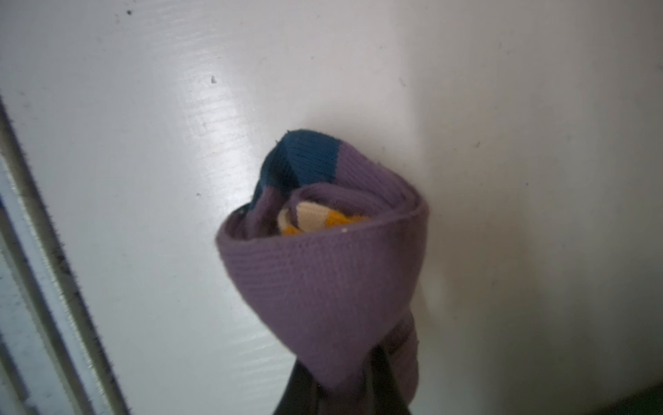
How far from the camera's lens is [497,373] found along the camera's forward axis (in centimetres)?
14.0

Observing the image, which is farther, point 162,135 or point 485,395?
point 485,395

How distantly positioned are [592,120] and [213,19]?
19.6 centimetres

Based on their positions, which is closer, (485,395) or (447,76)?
(447,76)

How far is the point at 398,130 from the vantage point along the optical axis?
0.12 m

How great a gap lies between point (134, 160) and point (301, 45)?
0.324 feet

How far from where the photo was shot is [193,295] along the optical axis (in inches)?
4.98

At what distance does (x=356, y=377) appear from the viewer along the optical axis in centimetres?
5.9

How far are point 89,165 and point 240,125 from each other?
0.08m

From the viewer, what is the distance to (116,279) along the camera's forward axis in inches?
4.88

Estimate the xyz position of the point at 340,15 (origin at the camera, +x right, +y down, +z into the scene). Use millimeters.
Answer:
(0, -81, 107)

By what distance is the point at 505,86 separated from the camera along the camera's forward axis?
0.385ft

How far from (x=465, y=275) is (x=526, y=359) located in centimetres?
6.6

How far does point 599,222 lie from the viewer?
0.13m

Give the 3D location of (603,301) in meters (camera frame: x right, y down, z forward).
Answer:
(0.155, 0.056, 0.137)

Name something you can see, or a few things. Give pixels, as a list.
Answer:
- purple sock (323, 273)

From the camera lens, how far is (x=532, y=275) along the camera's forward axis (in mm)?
133
